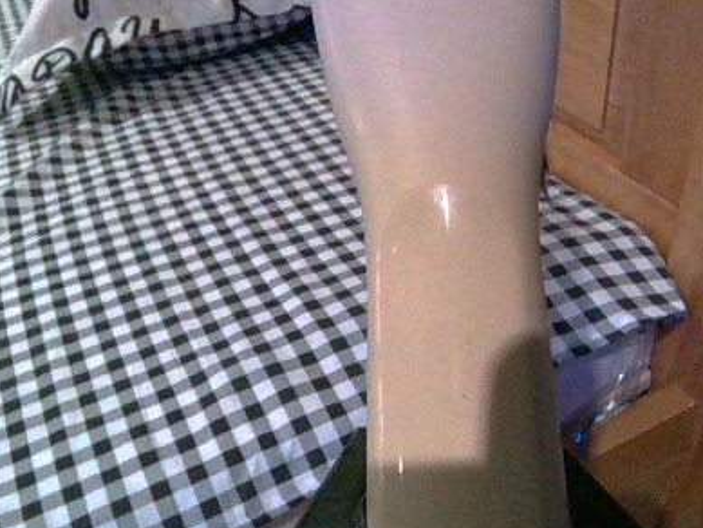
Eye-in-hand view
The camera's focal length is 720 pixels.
- Distance of the beige brush handle at pixel (445, 179) from the lens?
- 0.09 m
- Figure out whether the spot at (253, 333) or the spot at (167, 156) is nearer the camera.
- the spot at (253, 333)
- I want to know how far the spot at (264, 0) is from the camera.
- 0.77 m
